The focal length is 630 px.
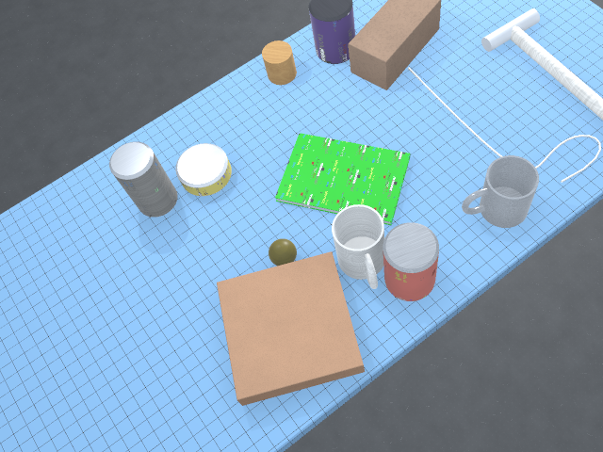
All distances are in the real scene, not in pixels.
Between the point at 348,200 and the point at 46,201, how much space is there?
0.50 meters

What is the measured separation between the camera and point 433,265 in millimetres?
822

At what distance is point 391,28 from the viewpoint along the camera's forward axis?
3.479ft

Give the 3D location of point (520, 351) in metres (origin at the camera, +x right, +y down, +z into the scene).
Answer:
(0.535, 0.307, 1.521)

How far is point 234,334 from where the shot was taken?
2.897 ft

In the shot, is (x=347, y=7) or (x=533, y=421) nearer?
(x=347, y=7)

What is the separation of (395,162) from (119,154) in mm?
420

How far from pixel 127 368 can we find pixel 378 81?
2.009ft

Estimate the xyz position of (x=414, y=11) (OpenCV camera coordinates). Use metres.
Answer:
(0.192, -0.365, 1.072)

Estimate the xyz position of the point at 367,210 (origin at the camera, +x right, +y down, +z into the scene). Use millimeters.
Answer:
(93, -22, 882)

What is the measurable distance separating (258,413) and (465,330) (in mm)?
845

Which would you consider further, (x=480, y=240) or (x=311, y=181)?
(x=311, y=181)

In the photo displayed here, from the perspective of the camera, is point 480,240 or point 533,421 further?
point 533,421

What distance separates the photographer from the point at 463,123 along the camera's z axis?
3.396 ft

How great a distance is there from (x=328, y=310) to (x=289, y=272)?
82 mm

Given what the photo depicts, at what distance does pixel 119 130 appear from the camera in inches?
79.47

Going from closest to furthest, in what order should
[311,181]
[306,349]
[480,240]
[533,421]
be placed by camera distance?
[306,349]
[480,240]
[311,181]
[533,421]

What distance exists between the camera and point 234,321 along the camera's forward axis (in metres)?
0.89

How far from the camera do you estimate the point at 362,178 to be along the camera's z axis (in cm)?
100.1

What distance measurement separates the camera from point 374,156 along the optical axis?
101.7 cm

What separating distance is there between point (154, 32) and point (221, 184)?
137.0 centimetres

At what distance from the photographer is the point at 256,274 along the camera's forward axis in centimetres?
92.1

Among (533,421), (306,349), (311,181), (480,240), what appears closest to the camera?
(306,349)
